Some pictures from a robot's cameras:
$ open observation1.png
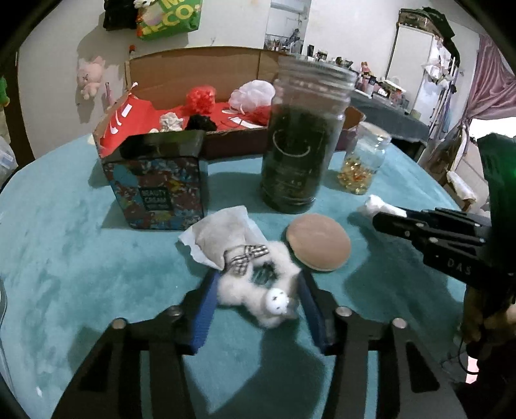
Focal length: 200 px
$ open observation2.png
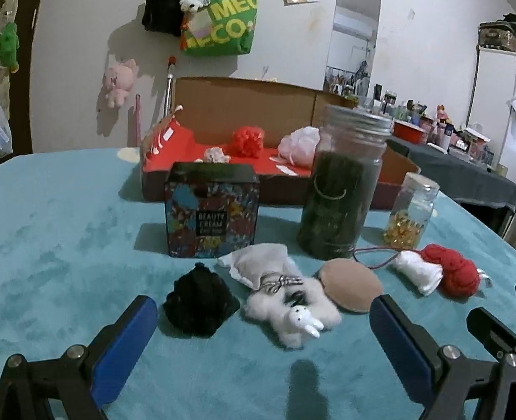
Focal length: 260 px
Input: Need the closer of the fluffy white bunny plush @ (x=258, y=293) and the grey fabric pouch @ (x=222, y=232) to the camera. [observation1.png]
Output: The fluffy white bunny plush.
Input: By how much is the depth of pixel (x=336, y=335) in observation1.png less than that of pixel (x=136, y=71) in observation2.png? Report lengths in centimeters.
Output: 100.7 centimetres.
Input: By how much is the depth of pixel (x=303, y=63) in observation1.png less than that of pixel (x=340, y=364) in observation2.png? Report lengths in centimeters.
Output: 3.8 centimetres.
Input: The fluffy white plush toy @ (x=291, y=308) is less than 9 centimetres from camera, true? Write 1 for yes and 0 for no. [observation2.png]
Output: 0
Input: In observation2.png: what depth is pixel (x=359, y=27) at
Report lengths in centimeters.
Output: About 111.4 centimetres.
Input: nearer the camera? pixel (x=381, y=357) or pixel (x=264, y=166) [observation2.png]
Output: Pixel (x=381, y=357).
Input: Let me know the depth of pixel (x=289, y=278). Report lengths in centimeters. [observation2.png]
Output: About 16.9 centimetres.
